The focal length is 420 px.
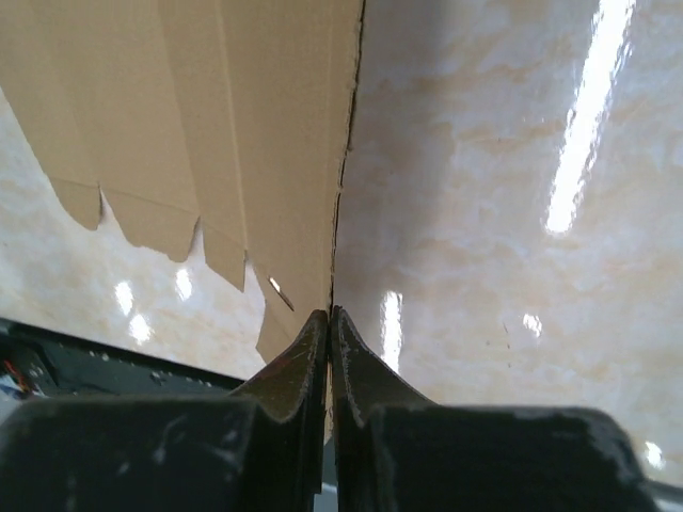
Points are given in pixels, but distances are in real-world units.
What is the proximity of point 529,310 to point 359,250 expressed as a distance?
11.3cm

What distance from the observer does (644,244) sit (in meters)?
0.22

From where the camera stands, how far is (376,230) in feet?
0.86

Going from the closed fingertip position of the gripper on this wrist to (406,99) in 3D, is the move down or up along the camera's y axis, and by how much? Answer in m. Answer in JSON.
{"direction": "up", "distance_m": 0.102}

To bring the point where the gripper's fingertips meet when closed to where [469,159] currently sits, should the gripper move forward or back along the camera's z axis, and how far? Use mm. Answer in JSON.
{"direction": "forward", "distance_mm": 70}

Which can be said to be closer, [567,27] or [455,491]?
[455,491]

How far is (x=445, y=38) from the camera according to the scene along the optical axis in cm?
19.2

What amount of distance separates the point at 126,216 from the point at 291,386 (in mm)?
293

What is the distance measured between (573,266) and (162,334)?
35.0 centimetres

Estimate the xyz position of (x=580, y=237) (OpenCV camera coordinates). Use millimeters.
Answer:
(129, -12, 224)

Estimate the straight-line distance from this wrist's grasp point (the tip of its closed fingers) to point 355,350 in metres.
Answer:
0.05

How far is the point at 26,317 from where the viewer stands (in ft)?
1.52

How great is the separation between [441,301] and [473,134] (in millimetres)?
111

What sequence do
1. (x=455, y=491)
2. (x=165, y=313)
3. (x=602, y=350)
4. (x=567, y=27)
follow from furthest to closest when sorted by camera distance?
1. (x=165, y=313)
2. (x=602, y=350)
3. (x=567, y=27)
4. (x=455, y=491)

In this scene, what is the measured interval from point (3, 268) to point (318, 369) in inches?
18.66

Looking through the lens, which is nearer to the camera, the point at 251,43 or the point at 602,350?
the point at 251,43

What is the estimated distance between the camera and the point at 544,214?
223mm

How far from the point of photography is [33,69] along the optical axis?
0.884 ft

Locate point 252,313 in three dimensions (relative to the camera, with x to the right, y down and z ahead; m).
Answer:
(-0.072, 0.044, 0.340)

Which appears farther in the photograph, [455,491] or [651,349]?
[651,349]

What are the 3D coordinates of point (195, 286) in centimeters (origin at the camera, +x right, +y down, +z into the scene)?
(-12.0, 2.2, 34.3)

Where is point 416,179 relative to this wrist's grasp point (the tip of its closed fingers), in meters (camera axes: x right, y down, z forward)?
(0.046, -0.065, 0.086)

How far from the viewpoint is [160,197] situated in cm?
29.8

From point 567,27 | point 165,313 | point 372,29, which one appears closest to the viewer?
point 567,27

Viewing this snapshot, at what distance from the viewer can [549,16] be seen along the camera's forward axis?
0.18 meters

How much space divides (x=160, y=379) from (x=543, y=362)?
0.37 metres

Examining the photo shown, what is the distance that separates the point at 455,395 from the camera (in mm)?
321
